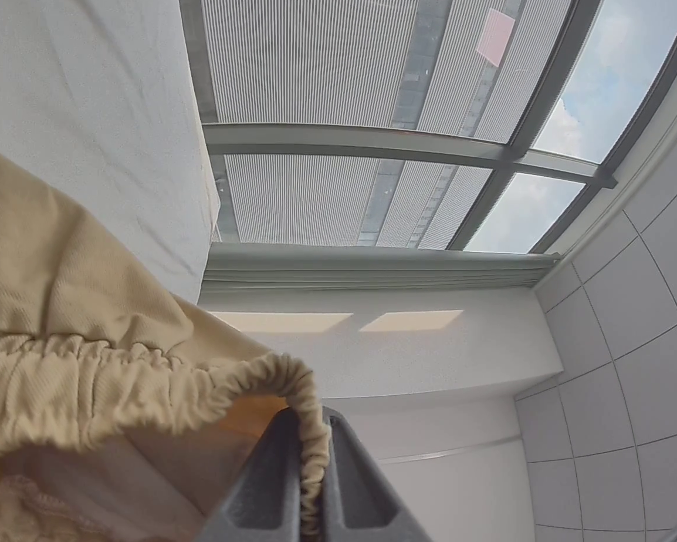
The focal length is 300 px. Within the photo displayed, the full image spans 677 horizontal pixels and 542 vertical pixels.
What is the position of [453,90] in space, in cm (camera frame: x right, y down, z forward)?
(56.0, -83.4, 126.2)

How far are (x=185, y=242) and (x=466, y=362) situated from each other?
2000 mm

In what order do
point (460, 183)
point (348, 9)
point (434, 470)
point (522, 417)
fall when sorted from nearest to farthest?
point (348, 9)
point (460, 183)
point (434, 470)
point (522, 417)

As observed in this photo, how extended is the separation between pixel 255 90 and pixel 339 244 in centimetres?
110.0

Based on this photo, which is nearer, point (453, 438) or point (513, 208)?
point (513, 208)

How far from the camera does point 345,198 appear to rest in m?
1.659

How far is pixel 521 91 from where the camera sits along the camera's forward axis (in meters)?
1.268

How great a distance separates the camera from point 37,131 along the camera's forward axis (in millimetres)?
290

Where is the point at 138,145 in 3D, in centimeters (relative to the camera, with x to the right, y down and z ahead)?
(-49.1, -31.0, 61.7)

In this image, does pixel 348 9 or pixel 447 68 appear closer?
pixel 348 9

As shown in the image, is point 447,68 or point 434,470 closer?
point 447,68

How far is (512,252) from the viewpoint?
7.719 feet

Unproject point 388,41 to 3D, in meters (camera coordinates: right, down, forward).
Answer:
(0.229, -0.929, 1.051)

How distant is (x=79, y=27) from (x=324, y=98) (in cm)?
107.4

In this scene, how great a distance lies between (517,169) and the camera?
153.0 cm

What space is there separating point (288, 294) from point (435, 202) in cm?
117.6

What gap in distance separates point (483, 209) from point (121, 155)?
1957mm

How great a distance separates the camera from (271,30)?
37.51 inches

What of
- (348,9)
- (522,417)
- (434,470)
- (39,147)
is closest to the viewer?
(39,147)

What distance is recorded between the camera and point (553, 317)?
231.3 centimetres

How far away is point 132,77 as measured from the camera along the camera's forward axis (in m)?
0.532

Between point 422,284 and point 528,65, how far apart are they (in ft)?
5.132

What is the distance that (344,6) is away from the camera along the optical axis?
0.908 m
